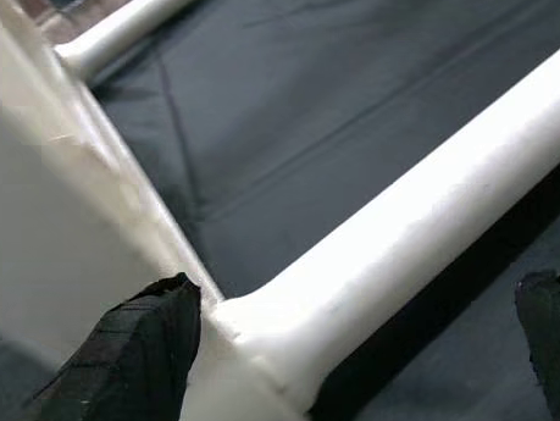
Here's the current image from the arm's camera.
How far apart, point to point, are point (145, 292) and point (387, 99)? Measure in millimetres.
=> Looks like 227 mm.
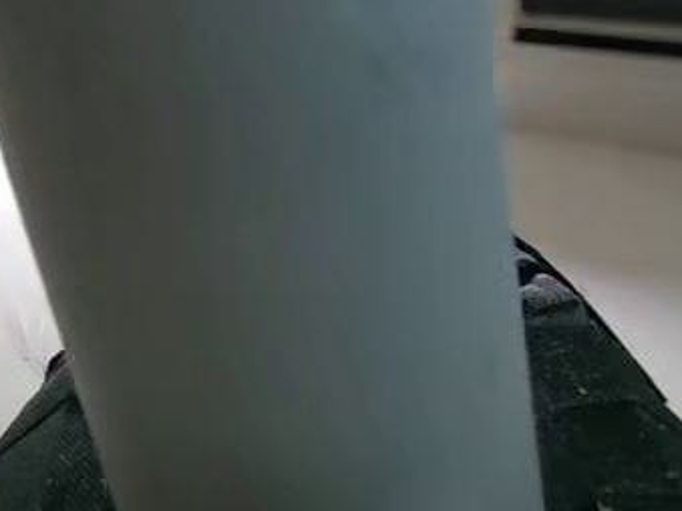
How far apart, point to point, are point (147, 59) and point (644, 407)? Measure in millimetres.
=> Looks like 48 mm.
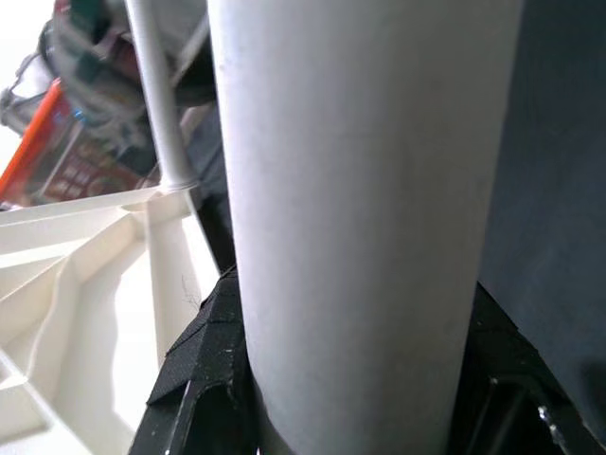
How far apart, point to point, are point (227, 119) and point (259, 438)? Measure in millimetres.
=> Looks like 53 mm.
